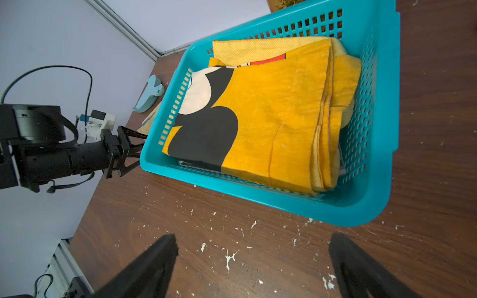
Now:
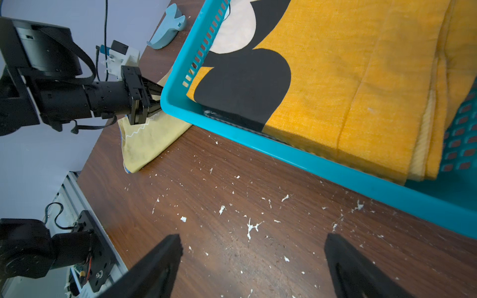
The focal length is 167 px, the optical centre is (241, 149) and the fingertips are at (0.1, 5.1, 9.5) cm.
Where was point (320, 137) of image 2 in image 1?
[257, 170]
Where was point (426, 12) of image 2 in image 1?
[316, 70]
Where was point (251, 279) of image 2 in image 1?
out of view
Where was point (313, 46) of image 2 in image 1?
[252, 100]
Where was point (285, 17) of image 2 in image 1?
[231, 81]
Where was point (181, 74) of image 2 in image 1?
[157, 135]
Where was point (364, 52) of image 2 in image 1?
[283, 101]
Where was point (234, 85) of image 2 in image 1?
[198, 138]
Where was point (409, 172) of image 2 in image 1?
[314, 186]
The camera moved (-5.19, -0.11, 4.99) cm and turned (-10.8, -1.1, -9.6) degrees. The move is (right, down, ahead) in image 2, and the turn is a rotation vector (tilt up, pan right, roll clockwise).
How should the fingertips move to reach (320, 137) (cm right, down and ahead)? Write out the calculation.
Match in image 1: (257, 170)
Lens distortion: small
With the camera's turn undone = (257, 170) rotated by (10.8, 1.1, 9.6) degrees = (259, 141)
Parallax in x = 259 - 320 = -61 px
Pixels from centre = 259 - 241 = 18 px
Depth = (focal length * move right - pixels from centre * move ahead) / parallax = (167 * (-5.19) - 18 * 4.99) / (-61) = (-866.73 - 89.82) / (-61) = -956.55 / (-61) = 15.7 cm
Right of the camera = (x - centre x) * depth / focal length = (320 - 241) * 15.7 / 167 = 7.4 cm
Down from the camera = (y - centre y) * depth / focal length = (137 - 149) * 15.7 / 167 = -1.1 cm
From the fingertips = (right, down, depth) - fingertips = (7.4, -1.1, 15.7) - (0.1, 5.1, 9.5) = (7.3, -6.2, 6.2) cm
Between the fingers? no
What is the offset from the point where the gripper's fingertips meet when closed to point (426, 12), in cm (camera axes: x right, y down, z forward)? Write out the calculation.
Match in image 1: (316, 70)
Lens distortion: small
With the camera's turn undone = (316, 70) rotated by (10.8, 1.1, 9.6) degrees = (345, 43)
Parallax in x = 345 - 426 = -81 px
Pixels from centre = 345 - 241 = 104 px
Depth = (focal length * move right - pixels from centre * move ahead) / parallax = (167 * (-5.19) - 104 * 4.99) / (-81) = (-866.73 - 518.96) / (-81) = -1385.69 / (-81) = 17.1 cm
Right of the camera: about 19.0 cm
Down from the camera: about -13.2 cm
From the fingertips = (right, down, depth) - fingertips = (19.0, -13.2, 17.1) - (0.1, 5.1, 9.5) = (18.9, -18.3, 7.6) cm
Between the fingers? no
